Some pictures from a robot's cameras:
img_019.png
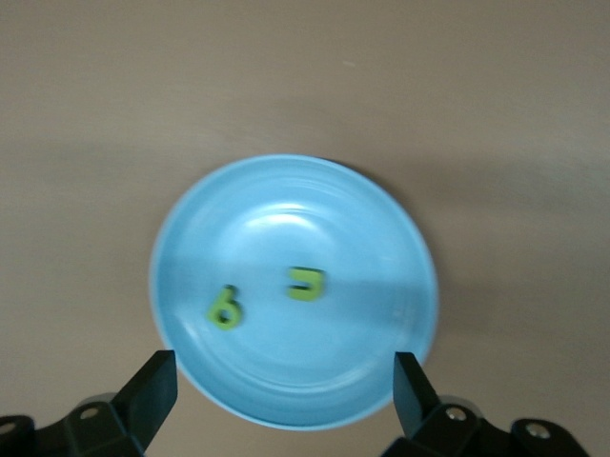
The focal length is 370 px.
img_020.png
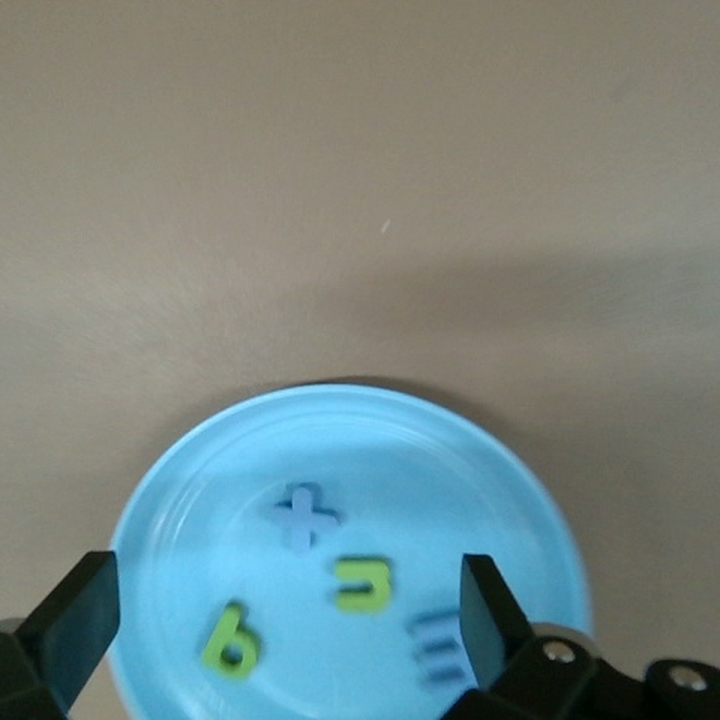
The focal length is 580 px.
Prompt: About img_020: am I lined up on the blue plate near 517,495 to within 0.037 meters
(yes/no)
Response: no

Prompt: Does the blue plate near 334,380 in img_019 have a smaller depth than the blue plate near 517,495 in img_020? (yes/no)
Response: no

